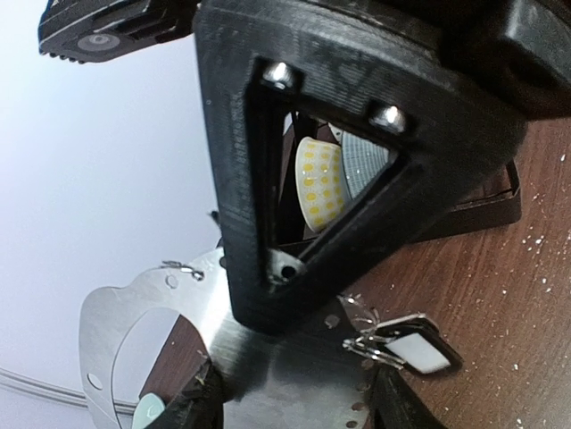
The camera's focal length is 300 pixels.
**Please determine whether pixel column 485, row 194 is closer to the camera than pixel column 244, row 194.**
no

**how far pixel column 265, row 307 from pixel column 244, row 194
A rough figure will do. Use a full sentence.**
The actual distance between pixel column 265, row 307 and pixel column 244, row 194 is close to 3 cm.

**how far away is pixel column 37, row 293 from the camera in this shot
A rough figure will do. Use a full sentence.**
Relative to the camera, pixel column 37, row 293 sits at a depth of 41 cm.

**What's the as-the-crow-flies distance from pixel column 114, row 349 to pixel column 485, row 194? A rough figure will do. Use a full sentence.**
The distance separating pixel column 114, row 349 and pixel column 485, row 194 is roughly 33 cm.

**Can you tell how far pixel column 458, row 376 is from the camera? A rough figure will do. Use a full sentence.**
Pixel column 458, row 376 appears at a camera distance of 23 cm.

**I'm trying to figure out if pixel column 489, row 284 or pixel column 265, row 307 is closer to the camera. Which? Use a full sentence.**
For pixel column 489, row 284 versus pixel column 265, row 307, closer to the camera is pixel column 265, row 307.

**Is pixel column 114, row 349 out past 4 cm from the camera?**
yes

